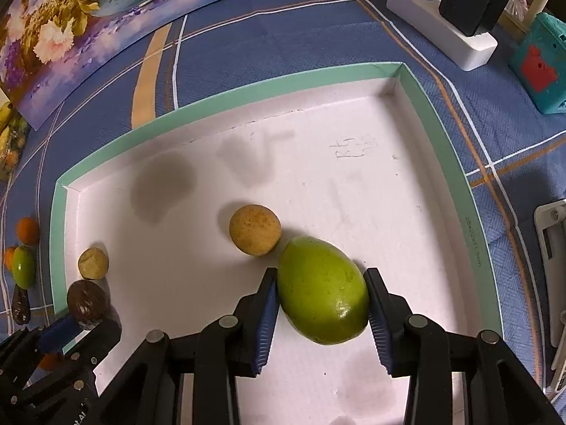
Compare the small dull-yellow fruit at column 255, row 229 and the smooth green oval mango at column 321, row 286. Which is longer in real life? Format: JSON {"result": "smooth green oval mango"}
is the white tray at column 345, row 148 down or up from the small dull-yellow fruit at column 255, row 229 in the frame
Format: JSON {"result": "up"}
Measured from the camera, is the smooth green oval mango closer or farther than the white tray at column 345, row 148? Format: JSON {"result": "closer"}
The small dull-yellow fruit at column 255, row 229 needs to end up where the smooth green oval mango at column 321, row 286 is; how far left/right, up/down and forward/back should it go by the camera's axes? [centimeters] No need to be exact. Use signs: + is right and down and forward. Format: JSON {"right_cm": 3, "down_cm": 2, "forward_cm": -2}
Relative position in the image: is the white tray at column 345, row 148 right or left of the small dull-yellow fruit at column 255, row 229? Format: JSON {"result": "right"}
